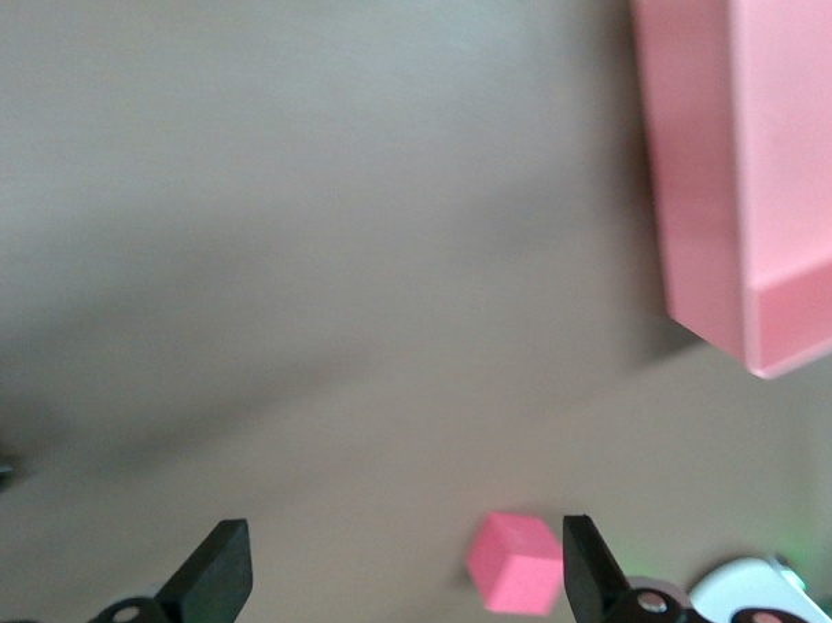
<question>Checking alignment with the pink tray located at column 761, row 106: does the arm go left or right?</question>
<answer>Right</answer>
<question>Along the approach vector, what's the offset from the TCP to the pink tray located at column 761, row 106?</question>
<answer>Approximately 11.3 inches</answer>
